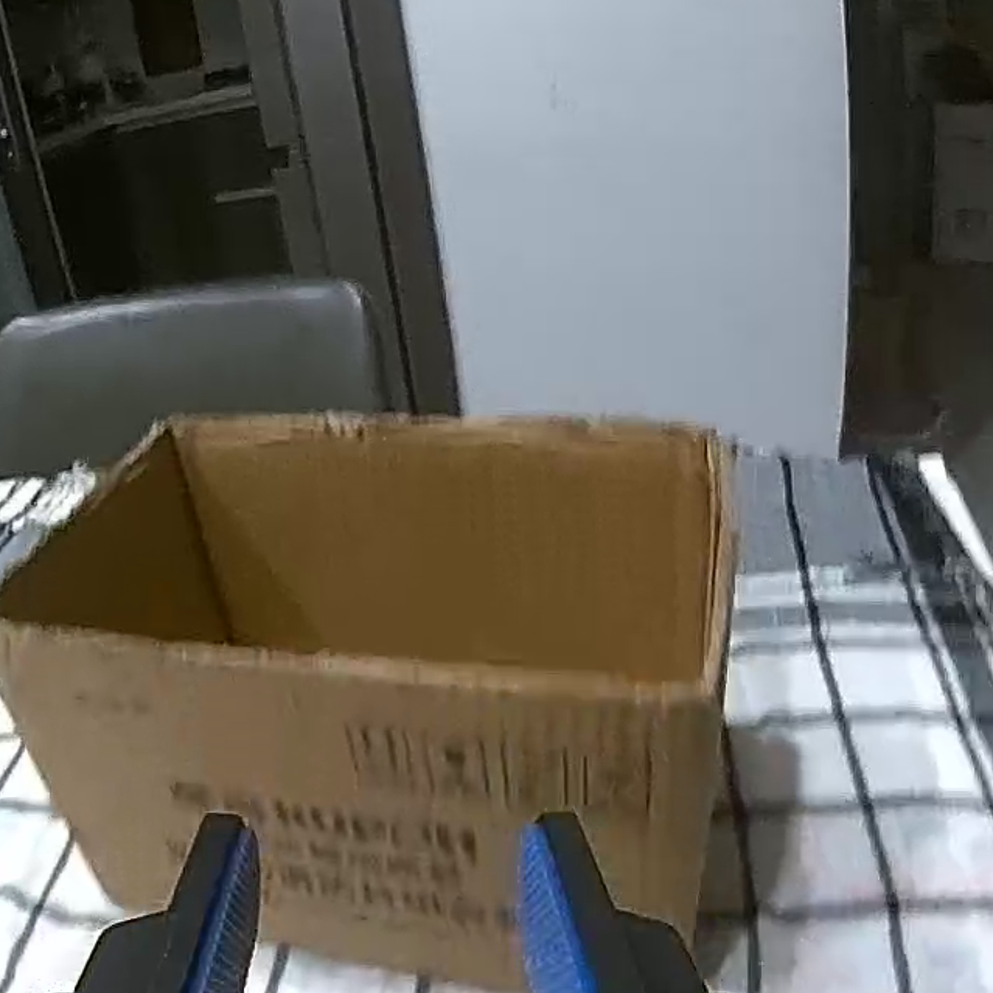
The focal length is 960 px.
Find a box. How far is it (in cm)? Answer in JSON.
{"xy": [342, 701], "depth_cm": 24.7}
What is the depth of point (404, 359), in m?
1.462
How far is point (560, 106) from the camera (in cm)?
116.2
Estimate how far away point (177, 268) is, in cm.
350.1
